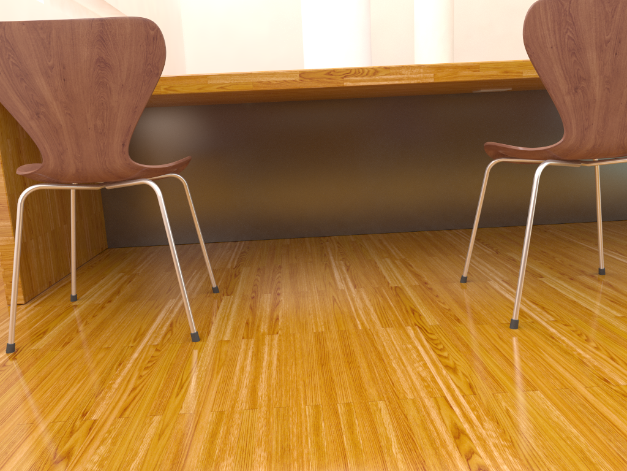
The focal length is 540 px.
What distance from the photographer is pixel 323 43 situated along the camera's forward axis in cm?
324

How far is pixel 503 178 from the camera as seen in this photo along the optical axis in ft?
7.44

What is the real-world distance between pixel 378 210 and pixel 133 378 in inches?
56.1

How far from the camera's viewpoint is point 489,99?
2202 mm

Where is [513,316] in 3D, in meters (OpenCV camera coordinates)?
(0.44, 0.18, 1.20)

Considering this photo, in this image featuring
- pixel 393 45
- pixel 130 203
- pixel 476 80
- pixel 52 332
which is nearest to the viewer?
pixel 52 332

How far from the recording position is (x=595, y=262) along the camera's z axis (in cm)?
170

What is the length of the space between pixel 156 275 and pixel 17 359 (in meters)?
0.66

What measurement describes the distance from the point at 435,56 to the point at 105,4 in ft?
11.0

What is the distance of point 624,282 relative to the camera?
1490 millimetres

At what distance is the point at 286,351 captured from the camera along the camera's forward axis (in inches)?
44.9

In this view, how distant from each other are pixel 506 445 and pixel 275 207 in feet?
5.21

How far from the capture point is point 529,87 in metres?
1.97

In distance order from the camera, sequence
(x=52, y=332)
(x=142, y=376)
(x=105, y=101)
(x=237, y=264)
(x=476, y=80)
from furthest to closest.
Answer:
(x=237, y=264)
(x=476, y=80)
(x=52, y=332)
(x=105, y=101)
(x=142, y=376)

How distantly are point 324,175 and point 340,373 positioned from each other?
1306 millimetres

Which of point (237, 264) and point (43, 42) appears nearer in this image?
point (43, 42)

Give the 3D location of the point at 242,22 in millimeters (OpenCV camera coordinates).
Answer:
(-964, -2875, 7336)

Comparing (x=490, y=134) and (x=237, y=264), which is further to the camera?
(x=490, y=134)

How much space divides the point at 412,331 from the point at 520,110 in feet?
4.54

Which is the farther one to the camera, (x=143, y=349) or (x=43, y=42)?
(x=143, y=349)

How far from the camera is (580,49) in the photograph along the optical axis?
1098 mm

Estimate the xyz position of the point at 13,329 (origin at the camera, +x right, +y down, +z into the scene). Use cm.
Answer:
(-66, 21, 120)

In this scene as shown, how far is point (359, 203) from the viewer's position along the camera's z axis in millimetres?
2261
